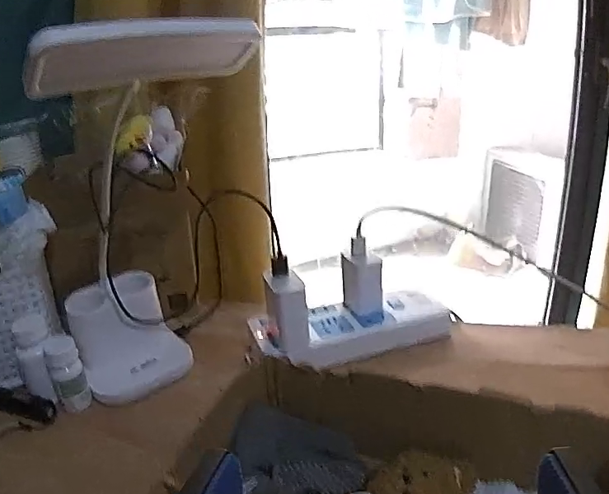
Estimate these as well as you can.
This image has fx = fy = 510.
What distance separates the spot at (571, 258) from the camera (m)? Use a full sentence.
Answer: The range from the camera to the spot at (571, 258) is 1.217 metres.
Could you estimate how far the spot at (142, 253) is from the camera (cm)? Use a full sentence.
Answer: In camera coordinates, the spot at (142, 253) has a depth of 51.2 centimetres.
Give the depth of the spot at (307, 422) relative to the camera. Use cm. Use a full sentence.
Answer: The camera sees the spot at (307, 422) at a depth of 33.3 centimetres.
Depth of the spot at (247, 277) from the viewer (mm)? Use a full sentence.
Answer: The spot at (247, 277) sits 649 millimetres from the camera.
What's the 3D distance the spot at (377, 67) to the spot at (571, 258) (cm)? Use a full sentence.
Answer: The actual distance between the spot at (377, 67) and the spot at (571, 258) is close to 103.1 centimetres.
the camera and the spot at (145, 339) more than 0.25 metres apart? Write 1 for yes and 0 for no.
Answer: 1
